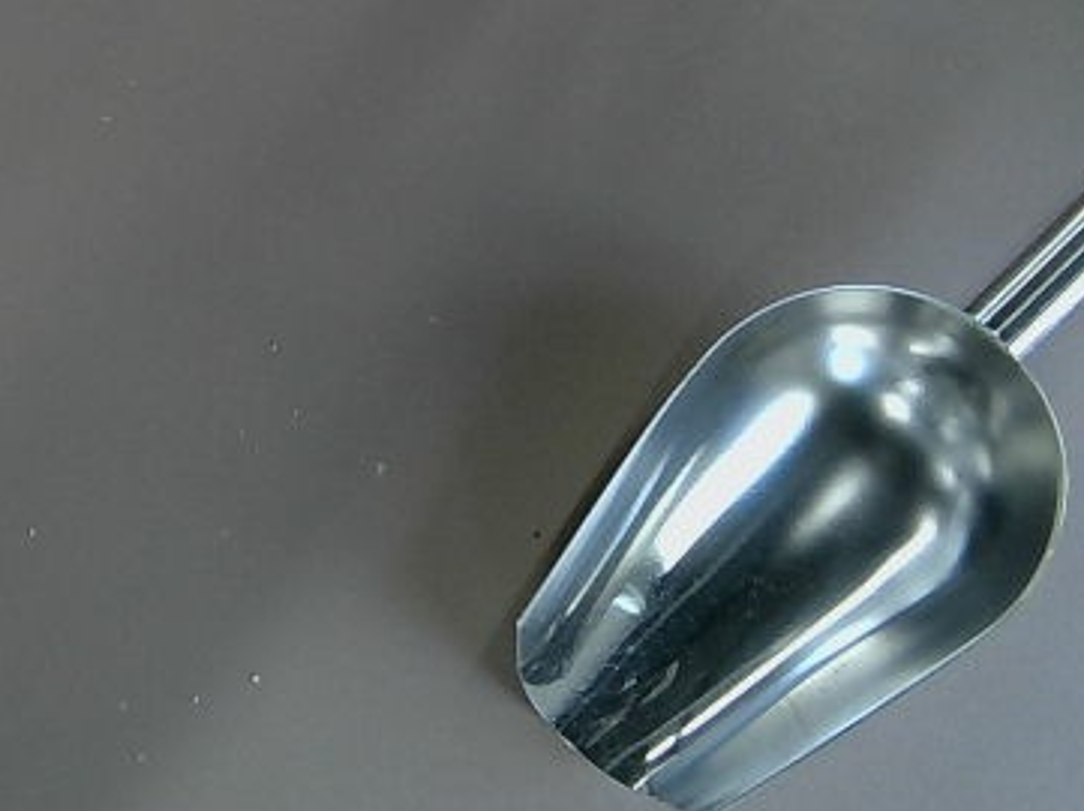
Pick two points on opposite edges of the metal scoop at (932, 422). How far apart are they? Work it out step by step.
Actual size ≈ 8.3 cm
Endpoints: (806, 296), (1050, 540)
Size in the image = √((1050 - 806)² + (540 - 296)²) = 345 px
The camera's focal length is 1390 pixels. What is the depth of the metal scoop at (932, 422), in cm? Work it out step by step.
Depth = focal length · actual size / size in the image = 1390 · 8.3 / 345 = 33.4 cm
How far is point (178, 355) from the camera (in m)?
0.373
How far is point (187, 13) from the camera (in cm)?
38.4
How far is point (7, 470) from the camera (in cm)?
36.7
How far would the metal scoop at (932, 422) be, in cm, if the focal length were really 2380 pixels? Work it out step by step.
Depth = focal length · actual size / size in the image = 2380 · 8.3 / 345 = 57.3 cm
